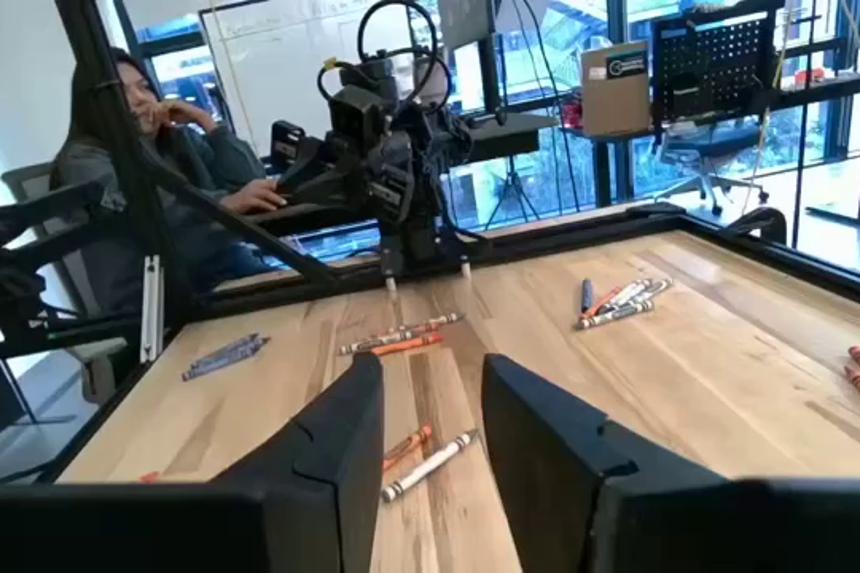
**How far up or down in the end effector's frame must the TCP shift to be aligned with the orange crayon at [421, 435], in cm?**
19 down

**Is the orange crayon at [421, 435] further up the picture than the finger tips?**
no

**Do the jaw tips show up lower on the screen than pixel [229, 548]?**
no

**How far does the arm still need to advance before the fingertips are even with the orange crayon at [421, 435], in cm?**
24

